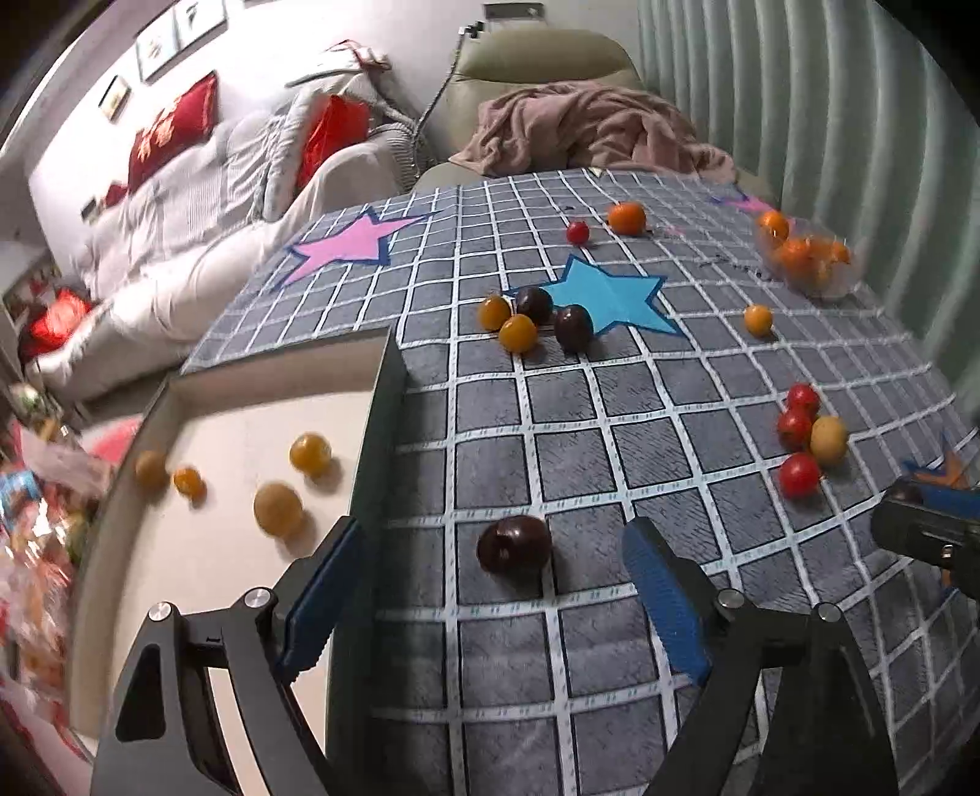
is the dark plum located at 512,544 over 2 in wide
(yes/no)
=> No.
